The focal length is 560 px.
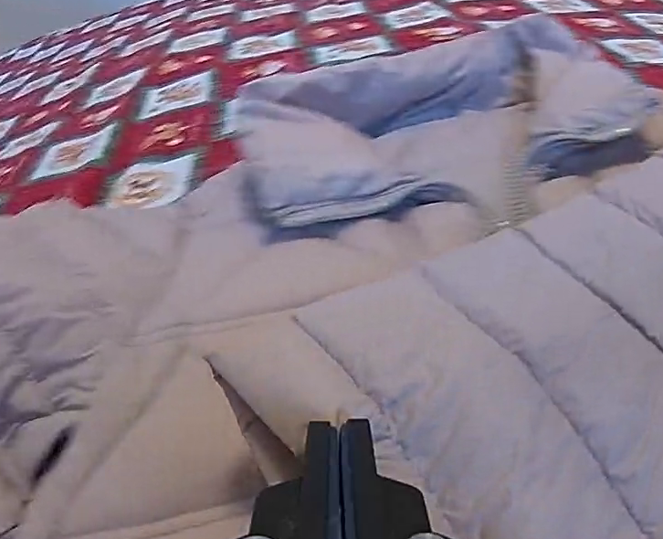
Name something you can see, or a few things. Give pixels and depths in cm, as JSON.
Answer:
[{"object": "lilac padded jacket", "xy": [508, 356], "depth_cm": 15.8}]

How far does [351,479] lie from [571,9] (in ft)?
2.247

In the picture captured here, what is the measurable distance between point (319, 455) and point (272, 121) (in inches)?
9.20

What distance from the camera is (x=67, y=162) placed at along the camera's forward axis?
0.476 m

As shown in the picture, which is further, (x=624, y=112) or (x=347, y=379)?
(x=624, y=112)

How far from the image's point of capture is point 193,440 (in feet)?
0.613

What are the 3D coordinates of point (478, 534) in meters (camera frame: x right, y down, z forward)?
(0.035, 0.063, 0.121)

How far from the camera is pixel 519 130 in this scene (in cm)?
33.4

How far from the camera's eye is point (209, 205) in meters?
0.319

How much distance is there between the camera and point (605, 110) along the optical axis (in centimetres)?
29.3

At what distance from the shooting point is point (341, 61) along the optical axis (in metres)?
0.540

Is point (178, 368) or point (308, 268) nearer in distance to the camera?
point (178, 368)

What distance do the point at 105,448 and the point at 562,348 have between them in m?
0.162

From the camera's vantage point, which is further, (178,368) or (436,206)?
(436,206)

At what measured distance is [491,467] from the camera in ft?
0.434

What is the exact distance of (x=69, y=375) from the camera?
0.217 meters

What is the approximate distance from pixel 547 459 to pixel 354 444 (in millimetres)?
60

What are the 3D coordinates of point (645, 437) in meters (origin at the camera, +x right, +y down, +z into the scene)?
(0.085, 0.044, 0.130)
